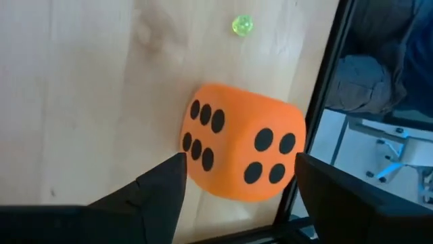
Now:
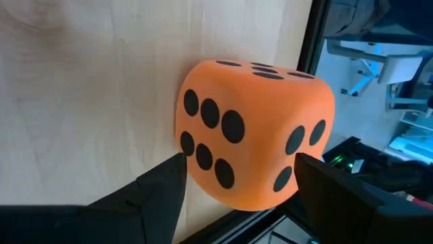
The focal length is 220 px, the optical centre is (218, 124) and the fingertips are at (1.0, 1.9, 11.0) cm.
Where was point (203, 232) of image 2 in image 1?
[210, 240]
